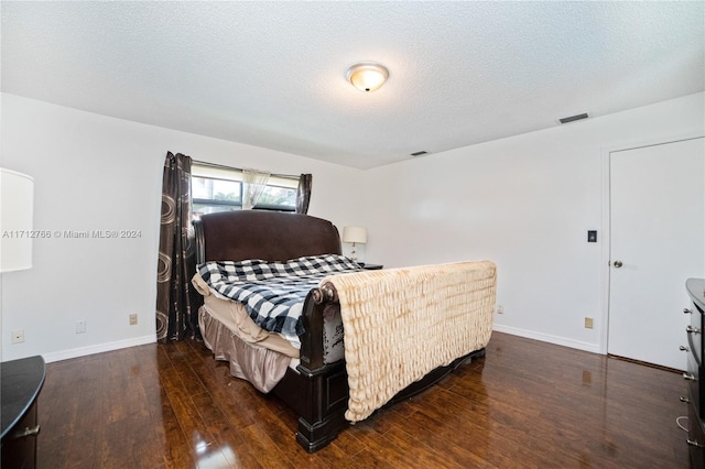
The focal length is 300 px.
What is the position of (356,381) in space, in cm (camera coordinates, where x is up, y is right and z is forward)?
(-83, 2, 167)

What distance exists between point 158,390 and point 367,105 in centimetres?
291

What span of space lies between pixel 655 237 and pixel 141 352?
5.04 meters

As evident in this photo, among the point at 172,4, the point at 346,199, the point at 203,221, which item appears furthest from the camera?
the point at 346,199

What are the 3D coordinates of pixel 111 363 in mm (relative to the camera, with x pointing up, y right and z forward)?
(-1174, -2184, 2686)

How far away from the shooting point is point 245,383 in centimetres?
237

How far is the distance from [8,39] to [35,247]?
1738 mm

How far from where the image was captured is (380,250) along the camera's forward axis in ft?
16.9

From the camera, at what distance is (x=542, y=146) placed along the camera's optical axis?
338cm

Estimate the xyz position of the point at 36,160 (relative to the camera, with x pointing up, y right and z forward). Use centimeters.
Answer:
(67, -285, 267)

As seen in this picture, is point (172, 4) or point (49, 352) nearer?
point (172, 4)

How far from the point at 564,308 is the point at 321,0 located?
11.8 ft

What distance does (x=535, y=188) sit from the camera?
3.44 meters

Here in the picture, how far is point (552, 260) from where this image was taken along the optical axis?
3.31m

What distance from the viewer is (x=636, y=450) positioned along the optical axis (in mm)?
1628

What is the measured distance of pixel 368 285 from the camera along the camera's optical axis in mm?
1710

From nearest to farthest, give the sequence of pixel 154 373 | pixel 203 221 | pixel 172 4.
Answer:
pixel 172 4, pixel 154 373, pixel 203 221

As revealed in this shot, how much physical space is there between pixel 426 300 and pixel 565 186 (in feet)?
7.69

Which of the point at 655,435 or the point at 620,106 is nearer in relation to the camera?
the point at 655,435

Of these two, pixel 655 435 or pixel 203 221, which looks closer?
pixel 655 435

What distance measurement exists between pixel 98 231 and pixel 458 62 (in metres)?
3.60

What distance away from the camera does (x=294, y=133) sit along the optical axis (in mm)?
3518

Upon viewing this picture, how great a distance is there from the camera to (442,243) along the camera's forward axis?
4277 millimetres
